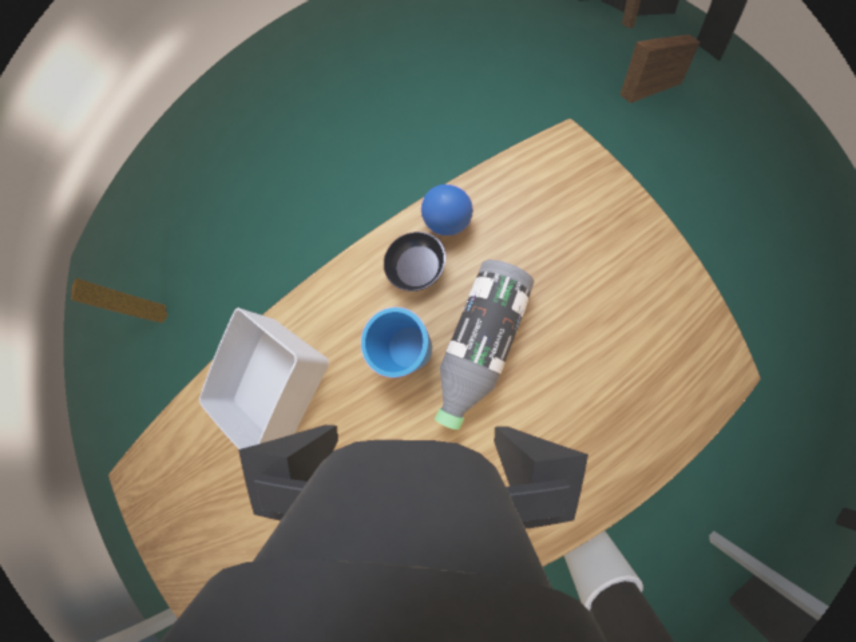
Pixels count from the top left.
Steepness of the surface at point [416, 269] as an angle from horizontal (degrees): 0
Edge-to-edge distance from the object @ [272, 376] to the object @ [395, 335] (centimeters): 8
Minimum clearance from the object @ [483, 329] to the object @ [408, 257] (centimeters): 4
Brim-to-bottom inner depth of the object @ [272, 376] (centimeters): 8
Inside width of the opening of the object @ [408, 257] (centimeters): 8
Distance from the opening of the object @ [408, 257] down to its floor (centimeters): 2
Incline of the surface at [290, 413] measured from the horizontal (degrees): 90
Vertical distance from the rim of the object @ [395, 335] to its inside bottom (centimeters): 6
